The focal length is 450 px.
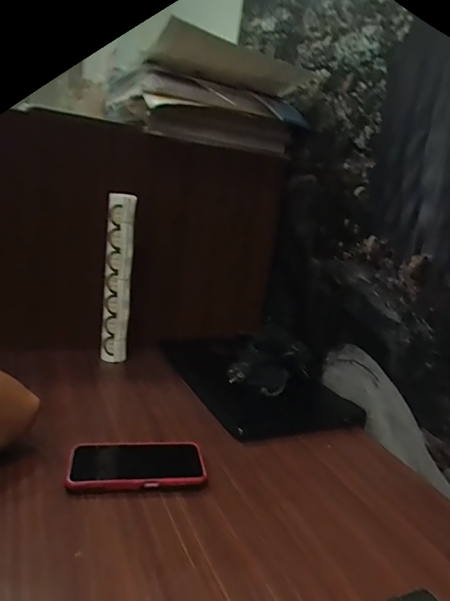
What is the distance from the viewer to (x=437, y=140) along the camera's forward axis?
674 millimetres

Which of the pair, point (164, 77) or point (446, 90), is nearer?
point (446, 90)

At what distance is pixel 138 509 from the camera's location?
0.510 metres

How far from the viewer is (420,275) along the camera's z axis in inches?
27.57

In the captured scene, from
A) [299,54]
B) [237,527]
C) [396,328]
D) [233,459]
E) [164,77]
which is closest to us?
[237,527]

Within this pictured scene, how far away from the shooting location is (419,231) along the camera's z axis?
0.704m

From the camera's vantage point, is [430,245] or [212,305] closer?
[430,245]

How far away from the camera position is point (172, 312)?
111.8 cm

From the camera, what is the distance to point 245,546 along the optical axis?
50.0 cm

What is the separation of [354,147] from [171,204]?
0.376 metres

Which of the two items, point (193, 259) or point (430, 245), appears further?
point (193, 259)

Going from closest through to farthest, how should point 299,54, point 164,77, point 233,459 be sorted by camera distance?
point 233,459, point 164,77, point 299,54

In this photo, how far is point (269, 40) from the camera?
1119 mm

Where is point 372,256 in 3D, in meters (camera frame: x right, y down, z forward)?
(0.261, -0.078, 0.796)

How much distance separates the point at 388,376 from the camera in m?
0.758

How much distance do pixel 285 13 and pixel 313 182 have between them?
444 mm

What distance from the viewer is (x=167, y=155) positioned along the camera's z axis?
0.882 meters

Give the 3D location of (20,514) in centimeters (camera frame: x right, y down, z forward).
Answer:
(-21.9, 22.8, 48.1)

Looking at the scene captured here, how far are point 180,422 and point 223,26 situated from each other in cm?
104.0

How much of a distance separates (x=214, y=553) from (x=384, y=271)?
519 millimetres

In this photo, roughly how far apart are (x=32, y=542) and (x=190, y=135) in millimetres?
764

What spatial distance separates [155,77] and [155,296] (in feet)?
1.521

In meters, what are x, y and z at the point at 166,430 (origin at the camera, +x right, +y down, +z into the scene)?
(-0.087, 0.194, 0.673)
